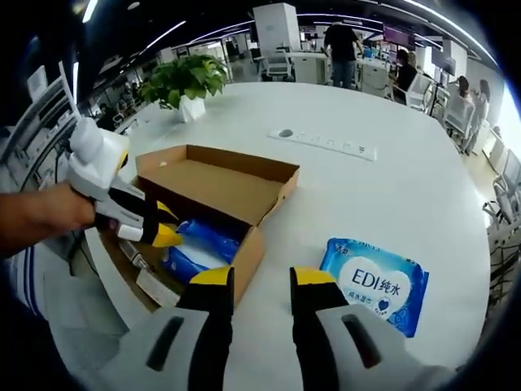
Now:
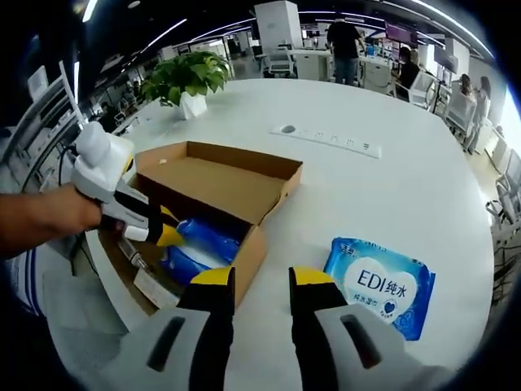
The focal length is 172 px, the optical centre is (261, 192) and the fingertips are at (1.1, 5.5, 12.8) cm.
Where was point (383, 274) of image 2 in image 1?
[376, 273]
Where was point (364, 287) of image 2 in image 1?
[358, 285]
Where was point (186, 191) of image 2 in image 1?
[186, 193]
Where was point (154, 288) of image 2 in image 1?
[156, 287]
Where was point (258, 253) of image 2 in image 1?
[256, 253]
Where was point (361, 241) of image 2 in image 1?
[355, 241]
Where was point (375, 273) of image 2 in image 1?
[369, 272]
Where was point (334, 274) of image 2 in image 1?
[330, 272]
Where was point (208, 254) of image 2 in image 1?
[209, 253]
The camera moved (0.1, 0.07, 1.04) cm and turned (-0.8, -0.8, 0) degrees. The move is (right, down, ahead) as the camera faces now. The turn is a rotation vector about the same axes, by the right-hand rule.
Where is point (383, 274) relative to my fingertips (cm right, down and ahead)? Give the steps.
Same point in image 1: (376, 273)
Lens distortion: too large to triangulate
Depth by eye ≈ 14.9 cm
Right of the camera ≈ 14.6 cm
Down from the camera ≈ 9.9 cm
Offset = (right, down, depth) - fingertips = (14.6, 9.9, 14.9) - (1.1, 5.5, 12.8) = (13.5, 4.4, 2.1) cm
If I closed now, would that point be between the fingertips? no
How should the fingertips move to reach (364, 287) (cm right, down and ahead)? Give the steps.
Same point in image 1: (358, 285)
Lens distortion: too large to triangulate
Depth by eye ≈ 14.9 cm
Right of the camera ≈ 11.9 cm
Down from the camera ≈ 10.9 cm
Offset = (right, down, depth) - fingertips = (11.9, 10.9, 14.9) - (1.1, 5.5, 12.8) = (10.8, 5.4, 2.1) cm
If I closed now, would that point be between the fingertips? no
